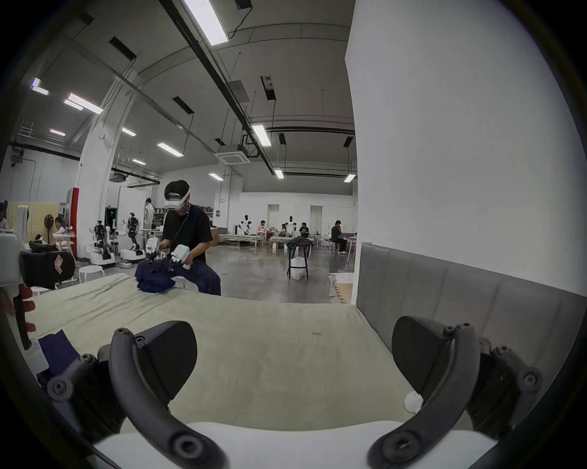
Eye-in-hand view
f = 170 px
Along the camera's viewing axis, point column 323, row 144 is 801 centimetres out.
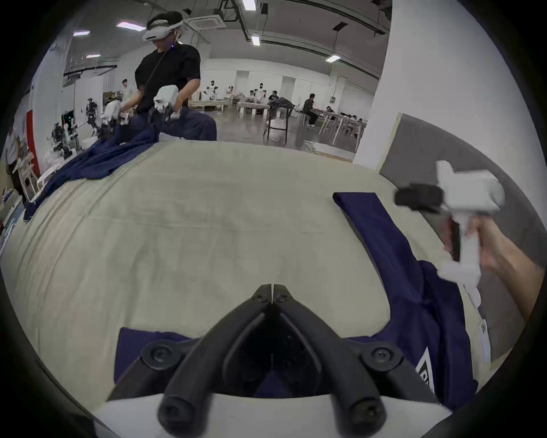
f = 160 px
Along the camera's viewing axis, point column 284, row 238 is 27 centimetres out.
